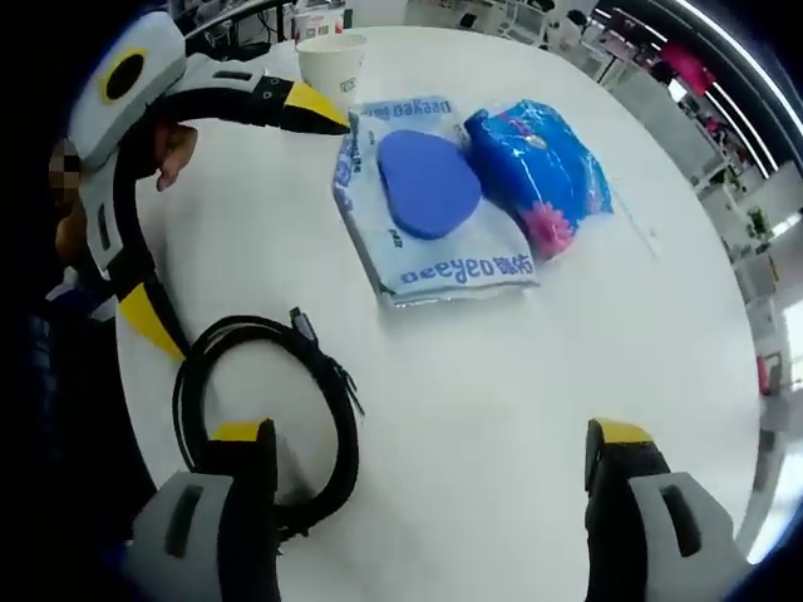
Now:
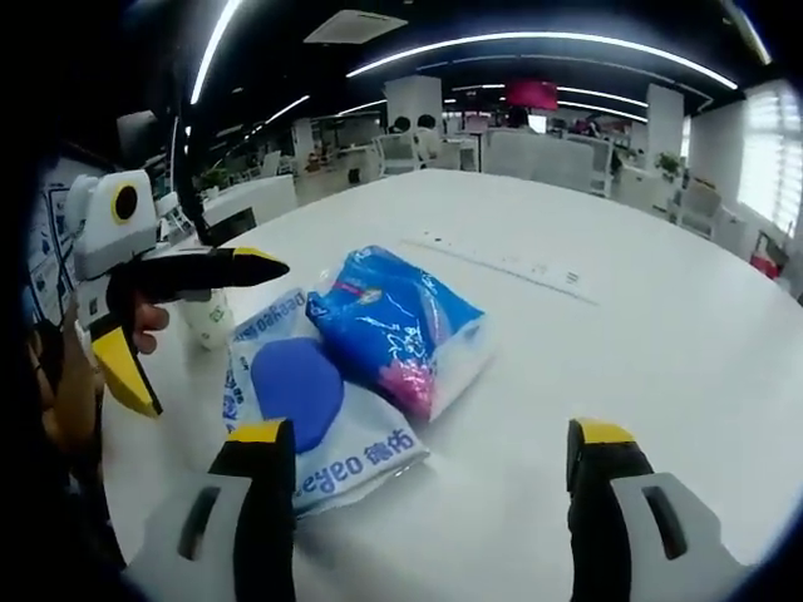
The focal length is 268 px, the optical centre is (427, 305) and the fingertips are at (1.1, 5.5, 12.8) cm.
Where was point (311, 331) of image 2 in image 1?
[452, 139]
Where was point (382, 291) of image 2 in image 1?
[547, 145]
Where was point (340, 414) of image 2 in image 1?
[471, 220]
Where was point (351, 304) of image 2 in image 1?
[515, 138]
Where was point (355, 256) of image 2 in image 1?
[530, 105]
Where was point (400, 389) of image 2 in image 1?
[540, 226]
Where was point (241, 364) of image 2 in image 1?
[368, 137]
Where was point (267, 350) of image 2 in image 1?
[401, 136]
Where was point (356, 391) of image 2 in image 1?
[491, 208]
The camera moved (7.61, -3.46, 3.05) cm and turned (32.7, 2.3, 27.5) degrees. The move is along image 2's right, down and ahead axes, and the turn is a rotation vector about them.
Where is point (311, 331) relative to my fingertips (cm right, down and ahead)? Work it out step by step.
In image 1: (452, 139)
Lens distortion: large, but it has little effect on this depth
With the camera's turn undone = (452, 139) rotated by (-32.7, -2.3, -27.5) degrees = (404, 313)
Shift in x = 404 - 311 = 93 px
Pixels from centre = 404 - 427 = -23 px
Depth = (focal length * move right - pixels from centre * move ahead) / shift = (268 * 7.61 - (-23) * 3.05) / 93 = (2039.48 - (-70.15)) / 93 = 2109.63 / 93 = 22.7 cm
Right of the camera: about -10.5 cm
Down from the camera: about 2.4 cm
Offset = (right, down, depth) - fingertips = (-10.5, 2.4, 22.7) - (1.1, 5.5, 12.8) = (-11.6, -3.1, 9.9) cm
Between the fingers? no
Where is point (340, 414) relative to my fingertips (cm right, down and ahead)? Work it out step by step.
In image 1: (471, 220)
Lens distortion: too large to triangulate
Depth: about 16.0 cm
Right of the camera: about -5.7 cm
Down from the camera: about 7.3 cm
Offset = (right, down, depth) - fingertips = (-5.7, 7.3, 16.0) - (1.1, 5.5, 12.8) = (-6.8, 1.8, 3.2) cm
Between the fingers? no
